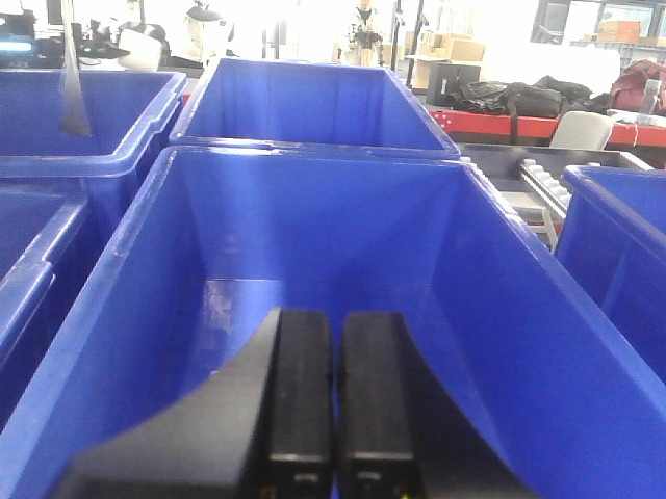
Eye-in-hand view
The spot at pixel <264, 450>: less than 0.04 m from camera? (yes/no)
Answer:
no
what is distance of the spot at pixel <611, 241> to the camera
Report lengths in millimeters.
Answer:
527
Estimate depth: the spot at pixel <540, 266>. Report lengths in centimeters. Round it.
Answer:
41
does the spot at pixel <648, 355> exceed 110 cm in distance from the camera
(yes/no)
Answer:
no
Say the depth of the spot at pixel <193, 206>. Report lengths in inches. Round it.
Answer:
23
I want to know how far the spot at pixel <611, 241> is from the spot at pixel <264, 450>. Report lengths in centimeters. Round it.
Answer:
54
